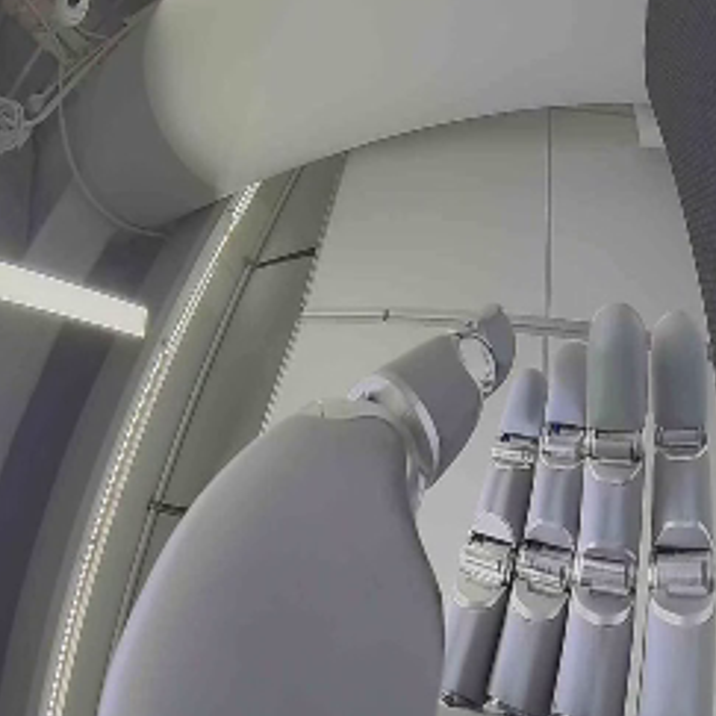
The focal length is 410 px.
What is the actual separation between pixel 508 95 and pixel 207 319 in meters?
1.591

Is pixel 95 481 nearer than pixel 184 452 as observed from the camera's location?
Yes

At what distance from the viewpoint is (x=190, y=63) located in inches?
54.40

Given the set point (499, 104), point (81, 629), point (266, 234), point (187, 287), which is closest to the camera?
point (81, 629)

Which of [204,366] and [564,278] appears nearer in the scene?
[564,278]

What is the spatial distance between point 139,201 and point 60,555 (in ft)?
4.335

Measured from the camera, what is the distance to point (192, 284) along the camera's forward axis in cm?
185.8

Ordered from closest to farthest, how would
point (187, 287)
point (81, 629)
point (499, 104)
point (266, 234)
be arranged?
point (81, 629) < point (499, 104) < point (187, 287) < point (266, 234)

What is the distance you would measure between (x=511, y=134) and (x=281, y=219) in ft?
4.381

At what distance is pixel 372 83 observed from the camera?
143.8cm

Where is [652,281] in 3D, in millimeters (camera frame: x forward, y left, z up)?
(1038, -888, 236)

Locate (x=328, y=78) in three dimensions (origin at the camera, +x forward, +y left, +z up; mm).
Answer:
(1435, 126, 850)

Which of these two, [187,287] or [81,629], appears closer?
[81,629]

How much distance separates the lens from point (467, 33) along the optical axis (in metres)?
1.218

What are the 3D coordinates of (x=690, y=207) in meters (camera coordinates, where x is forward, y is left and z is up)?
(0.369, -0.379, 0.166)

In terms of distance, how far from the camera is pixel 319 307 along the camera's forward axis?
1.477m

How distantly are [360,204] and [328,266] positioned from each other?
0.279m

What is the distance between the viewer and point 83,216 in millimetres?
1642

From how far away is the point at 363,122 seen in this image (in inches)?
62.39

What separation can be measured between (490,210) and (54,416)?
69.17 inches

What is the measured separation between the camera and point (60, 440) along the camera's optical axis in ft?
4.452

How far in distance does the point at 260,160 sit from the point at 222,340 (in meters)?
0.730

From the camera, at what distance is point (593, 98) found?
125.5cm
